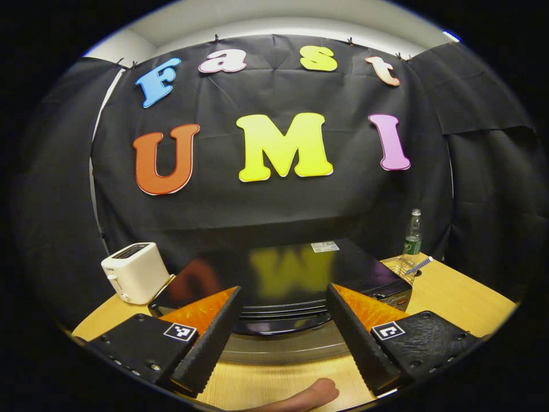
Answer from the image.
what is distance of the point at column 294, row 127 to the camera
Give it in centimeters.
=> 62.1 centimeters
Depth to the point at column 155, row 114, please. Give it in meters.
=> 0.585 meters
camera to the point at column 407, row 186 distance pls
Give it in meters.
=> 0.648 meters
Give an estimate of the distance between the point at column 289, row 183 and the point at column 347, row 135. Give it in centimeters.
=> 32.8 centimeters
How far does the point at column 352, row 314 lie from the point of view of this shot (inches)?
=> 3.3 inches
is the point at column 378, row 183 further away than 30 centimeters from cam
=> yep
